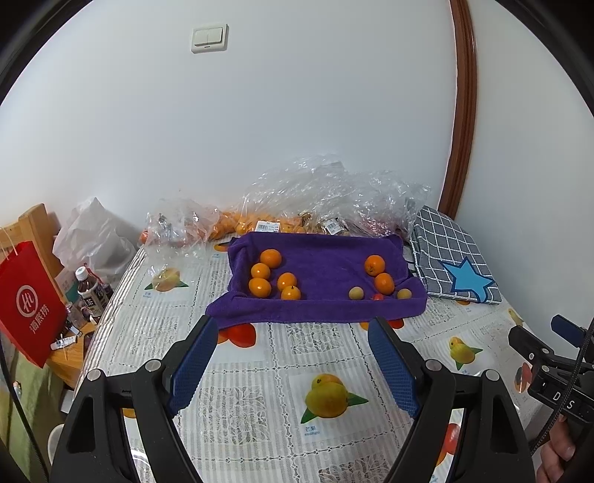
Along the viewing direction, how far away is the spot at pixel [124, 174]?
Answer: 490 millimeters
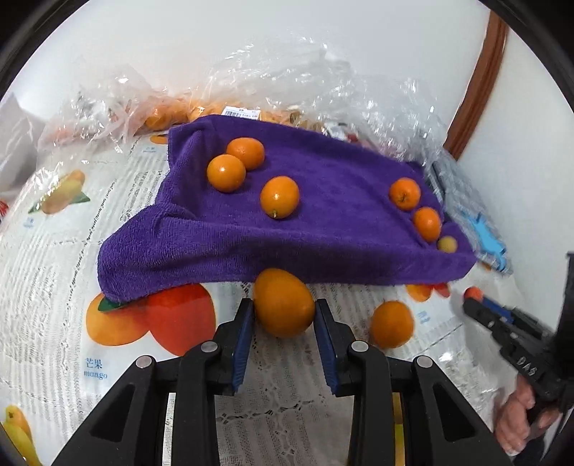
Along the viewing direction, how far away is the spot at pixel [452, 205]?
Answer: 310 millimeters
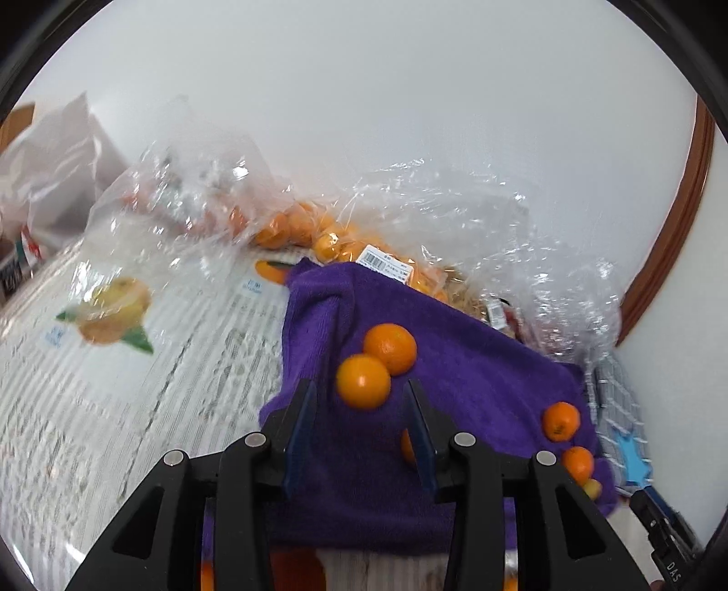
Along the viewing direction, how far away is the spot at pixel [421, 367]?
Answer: 231 millimeters
